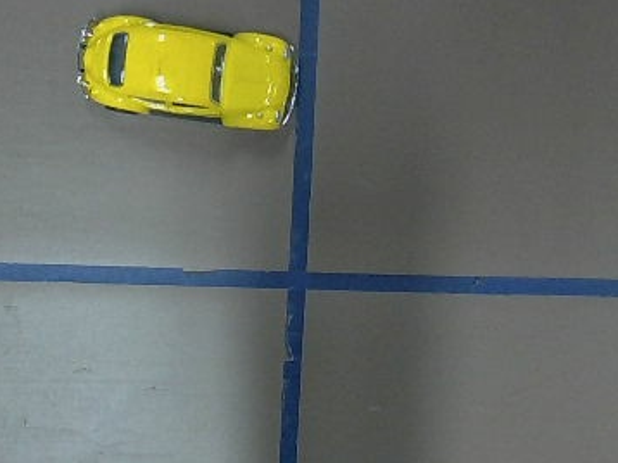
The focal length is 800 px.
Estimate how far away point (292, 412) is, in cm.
46.4
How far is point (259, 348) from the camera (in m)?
0.46
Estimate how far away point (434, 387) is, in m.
0.46
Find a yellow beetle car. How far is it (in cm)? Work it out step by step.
Location: (140, 64)
Edges: (77, 56), (294, 87)
Apparent span = sqrt((294 - 77)^2 + (87 - 56)^2) = 219 px
Real span: about 11.3 cm
Distance = focal length * real span / apparent span = 800 * 11.3 / 219 = 41.3 cm
